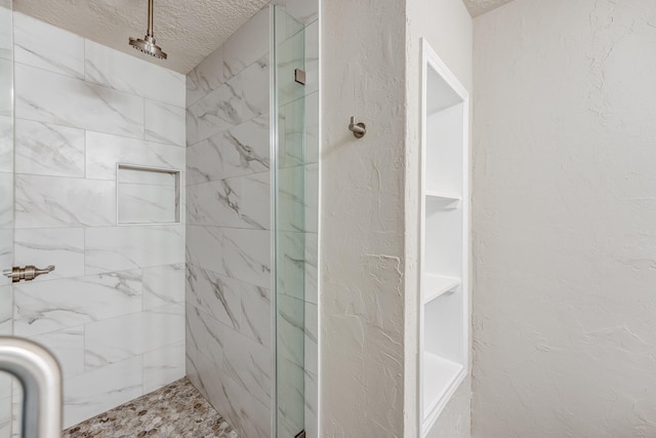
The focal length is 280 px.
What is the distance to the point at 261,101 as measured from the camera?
115cm

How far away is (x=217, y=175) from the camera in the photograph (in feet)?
4.58

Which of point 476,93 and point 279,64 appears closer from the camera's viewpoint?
point 279,64

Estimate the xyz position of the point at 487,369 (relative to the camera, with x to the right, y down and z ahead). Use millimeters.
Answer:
(633, 599, 1123)

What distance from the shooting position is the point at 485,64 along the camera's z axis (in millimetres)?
1115

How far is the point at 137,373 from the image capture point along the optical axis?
148 cm

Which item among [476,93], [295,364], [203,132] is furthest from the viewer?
[203,132]

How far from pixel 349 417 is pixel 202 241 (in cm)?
110

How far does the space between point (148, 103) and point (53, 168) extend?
54cm

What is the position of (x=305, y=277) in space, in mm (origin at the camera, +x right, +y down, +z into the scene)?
(-75, 198, 960)

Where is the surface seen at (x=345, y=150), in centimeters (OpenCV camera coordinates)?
(5, -20, 84)

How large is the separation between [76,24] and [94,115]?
0.37 m

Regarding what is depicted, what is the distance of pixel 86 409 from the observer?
132 centimetres

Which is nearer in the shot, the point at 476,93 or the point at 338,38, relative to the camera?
the point at 338,38

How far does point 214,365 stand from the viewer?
1.43 m

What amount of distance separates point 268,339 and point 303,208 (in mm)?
565

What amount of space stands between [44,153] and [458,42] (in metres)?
1.75

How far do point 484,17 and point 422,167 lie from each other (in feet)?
2.65

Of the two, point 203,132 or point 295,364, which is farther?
point 203,132

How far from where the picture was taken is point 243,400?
4.10 feet

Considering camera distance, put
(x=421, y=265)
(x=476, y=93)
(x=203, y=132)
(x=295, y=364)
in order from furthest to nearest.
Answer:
1. (x=203, y=132)
2. (x=476, y=93)
3. (x=295, y=364)
4. (x=421, y=265)

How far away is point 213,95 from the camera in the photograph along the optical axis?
143 centimetres

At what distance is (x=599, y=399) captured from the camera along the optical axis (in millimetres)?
902
